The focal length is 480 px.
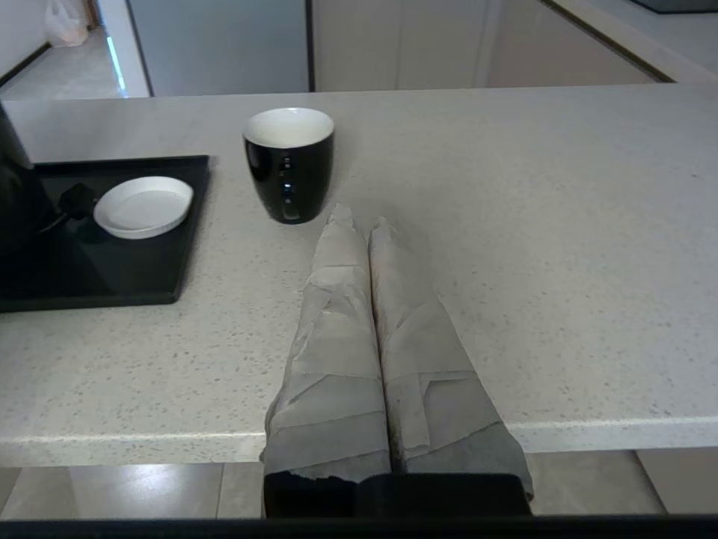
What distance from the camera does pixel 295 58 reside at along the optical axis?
1781 mm

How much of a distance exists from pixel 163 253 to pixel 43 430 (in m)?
0.189

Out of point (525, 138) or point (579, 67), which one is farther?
point (579, 67)

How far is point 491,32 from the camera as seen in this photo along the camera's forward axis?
1933mm

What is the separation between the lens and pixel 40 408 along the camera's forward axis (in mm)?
326

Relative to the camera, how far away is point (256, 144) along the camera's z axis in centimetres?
43.2

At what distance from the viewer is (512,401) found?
348mm

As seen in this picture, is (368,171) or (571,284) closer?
(571,284)

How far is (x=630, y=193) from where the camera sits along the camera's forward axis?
560 millimetres

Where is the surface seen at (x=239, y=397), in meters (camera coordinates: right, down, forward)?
(-0.086, 0.092, 0.340)

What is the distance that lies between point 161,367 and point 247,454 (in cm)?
9.3

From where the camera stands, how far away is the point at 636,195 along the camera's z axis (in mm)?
558

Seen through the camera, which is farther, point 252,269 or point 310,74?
point 310,74

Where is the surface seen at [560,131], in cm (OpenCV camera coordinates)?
(27.3, -18.8, 67.5)

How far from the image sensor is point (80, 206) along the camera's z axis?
49.2 centimetres

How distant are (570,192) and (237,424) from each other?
0.439m

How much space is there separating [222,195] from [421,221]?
0.733 feet
